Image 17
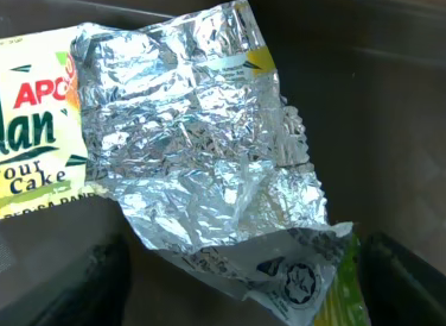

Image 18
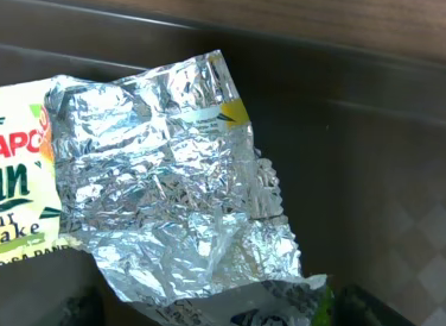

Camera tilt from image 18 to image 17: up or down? down
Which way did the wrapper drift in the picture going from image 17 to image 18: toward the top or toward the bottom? toward the bottom
